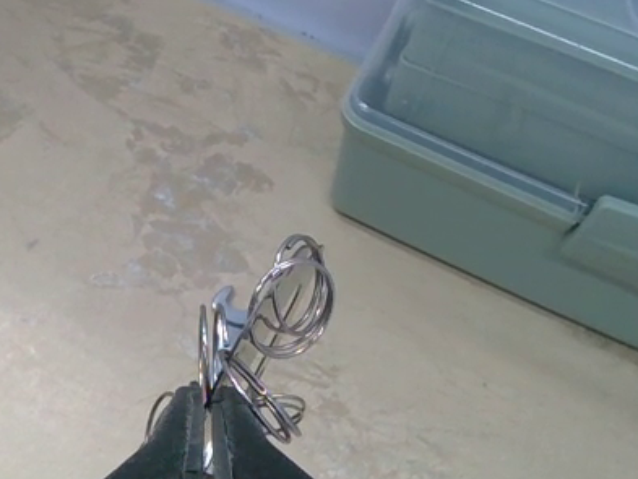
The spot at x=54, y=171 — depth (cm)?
53.5 cm
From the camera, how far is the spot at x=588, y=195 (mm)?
471 mm
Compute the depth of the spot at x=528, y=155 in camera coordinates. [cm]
46.8 cm
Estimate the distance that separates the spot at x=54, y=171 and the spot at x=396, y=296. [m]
0.282 m
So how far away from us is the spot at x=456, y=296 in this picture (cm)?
55.1 cm
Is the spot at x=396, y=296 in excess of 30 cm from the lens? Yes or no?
yes
